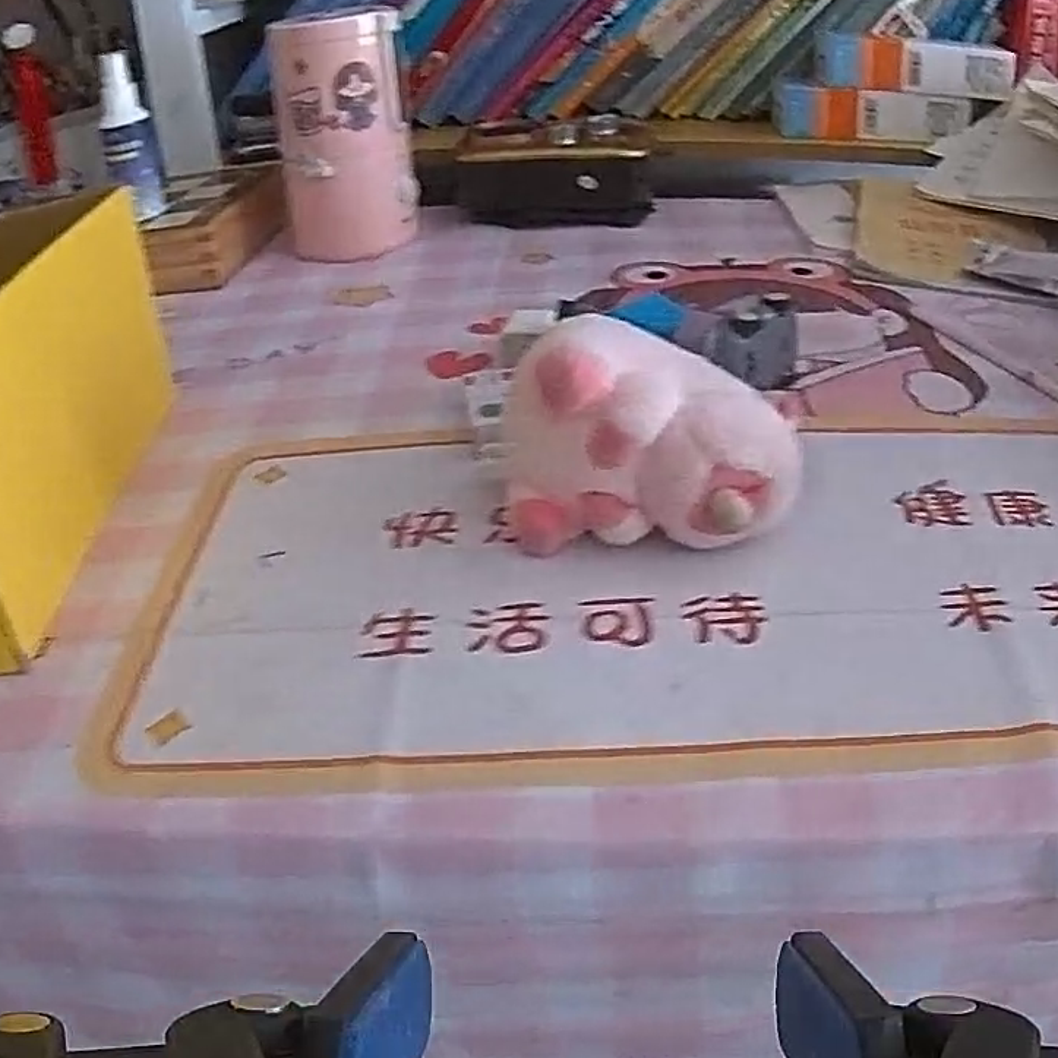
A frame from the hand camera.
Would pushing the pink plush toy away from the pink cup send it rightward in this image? Yes
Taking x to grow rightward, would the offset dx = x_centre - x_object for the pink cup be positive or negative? Positive
